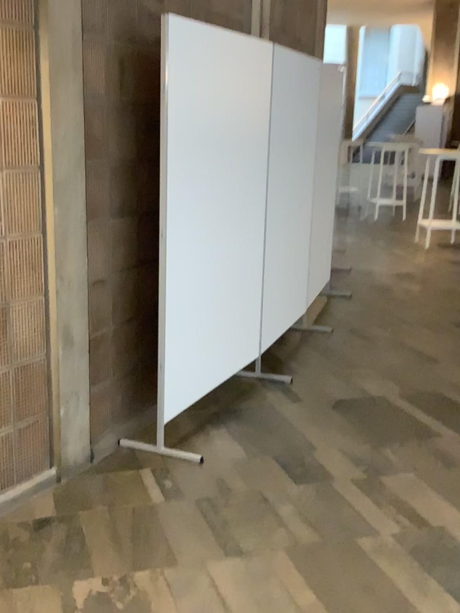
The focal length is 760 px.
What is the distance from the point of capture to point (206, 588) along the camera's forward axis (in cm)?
251

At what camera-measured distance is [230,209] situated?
3.99 metres

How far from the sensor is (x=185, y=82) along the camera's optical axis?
10.6 ft

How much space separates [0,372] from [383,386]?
2.43 meters

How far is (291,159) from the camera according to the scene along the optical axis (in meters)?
4.72

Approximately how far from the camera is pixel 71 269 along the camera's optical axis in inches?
121

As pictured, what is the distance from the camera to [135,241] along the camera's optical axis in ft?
11.7

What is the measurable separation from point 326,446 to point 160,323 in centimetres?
101

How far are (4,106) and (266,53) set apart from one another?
198 centimetres

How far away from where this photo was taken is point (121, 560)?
8.73 ft

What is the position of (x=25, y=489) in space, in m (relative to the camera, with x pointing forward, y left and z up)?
(3.07, 0.83, -0.75)

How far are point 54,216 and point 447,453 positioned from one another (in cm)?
212

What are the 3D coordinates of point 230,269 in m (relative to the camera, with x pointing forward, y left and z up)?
(4.11, -0.01, 0.20)

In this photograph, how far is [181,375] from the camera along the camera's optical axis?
3632 mm

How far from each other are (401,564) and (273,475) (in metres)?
0.80

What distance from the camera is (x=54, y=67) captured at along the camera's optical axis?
2842 millimetres

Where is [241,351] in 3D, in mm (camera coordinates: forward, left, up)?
(4458, -69, -263)

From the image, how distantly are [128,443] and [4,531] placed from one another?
880 mm
